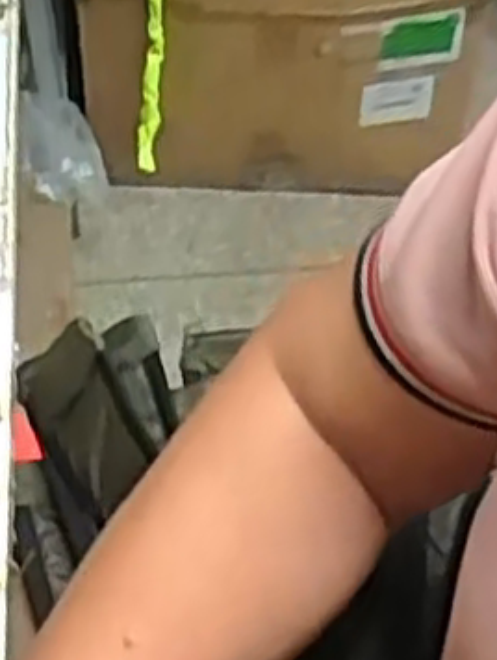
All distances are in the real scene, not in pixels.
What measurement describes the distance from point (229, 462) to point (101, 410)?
6.62 inches

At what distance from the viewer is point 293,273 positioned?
159.6 cm

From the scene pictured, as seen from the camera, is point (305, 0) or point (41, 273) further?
point (41, 273)

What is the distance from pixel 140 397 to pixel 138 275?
3.286 ft

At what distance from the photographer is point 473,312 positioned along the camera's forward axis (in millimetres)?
352

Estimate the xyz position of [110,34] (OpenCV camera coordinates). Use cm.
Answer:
(-16.0, -34.2, 140.8)

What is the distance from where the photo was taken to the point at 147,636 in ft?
1.31

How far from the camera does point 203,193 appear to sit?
1.64 metres

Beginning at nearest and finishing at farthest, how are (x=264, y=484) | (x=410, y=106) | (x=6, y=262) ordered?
(x=264, y=484) → (x=6, y=262) → (x=410, y=106)

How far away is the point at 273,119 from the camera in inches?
58.62

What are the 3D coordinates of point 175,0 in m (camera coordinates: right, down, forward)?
(-0.079, -0.358, 1.325)

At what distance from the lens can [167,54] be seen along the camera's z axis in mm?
1380

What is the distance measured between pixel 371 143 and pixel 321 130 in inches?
3.37

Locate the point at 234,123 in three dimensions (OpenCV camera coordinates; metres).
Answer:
(-0.017, -0.249, 1.478)

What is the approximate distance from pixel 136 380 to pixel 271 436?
0.673 feet

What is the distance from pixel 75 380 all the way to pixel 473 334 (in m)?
0.27

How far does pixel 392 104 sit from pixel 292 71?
0.13 metres

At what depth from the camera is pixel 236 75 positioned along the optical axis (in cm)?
141.9

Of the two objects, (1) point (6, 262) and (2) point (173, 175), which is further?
(2) point (173, 175)

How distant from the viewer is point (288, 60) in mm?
1417

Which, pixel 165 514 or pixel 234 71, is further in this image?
pixel 234 71

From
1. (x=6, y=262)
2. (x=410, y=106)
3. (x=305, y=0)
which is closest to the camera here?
(x=6, y=262)

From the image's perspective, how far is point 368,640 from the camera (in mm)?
492
